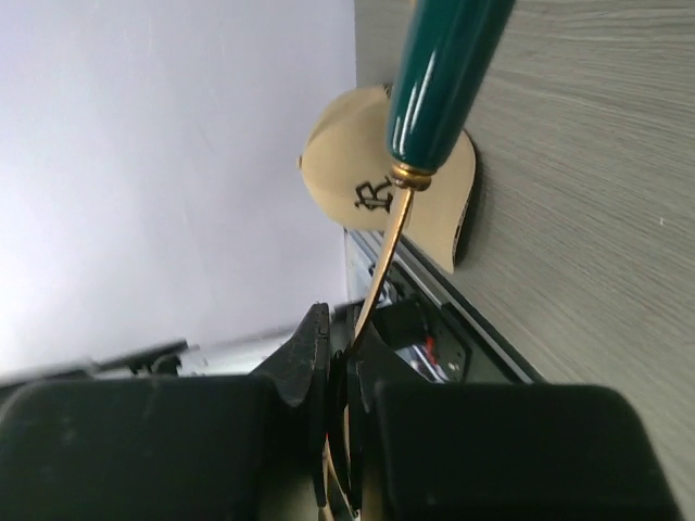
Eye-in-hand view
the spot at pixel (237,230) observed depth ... 740 mm
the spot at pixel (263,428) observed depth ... 43 mm
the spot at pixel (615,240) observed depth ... 269 mm
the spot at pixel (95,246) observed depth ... 663 mm
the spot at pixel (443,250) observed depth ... 426 mm
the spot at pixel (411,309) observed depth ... 542 mm
